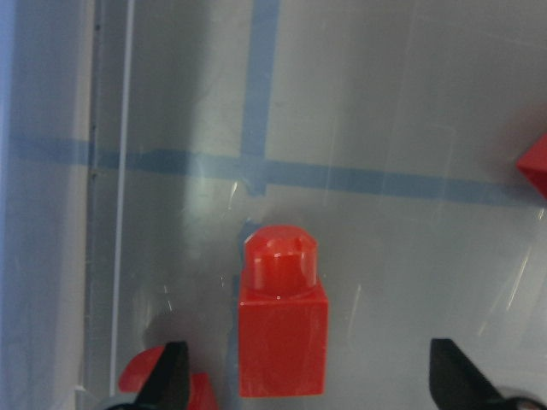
Looking at this photo, what's the depth of the spot at pixel [461, 247]? (in inches)
7
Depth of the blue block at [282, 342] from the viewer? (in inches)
Not in the image
Please estimate how far the spot at pixel [291, 307] lies from the spot at pixel [373, 14]. (in inches)
4
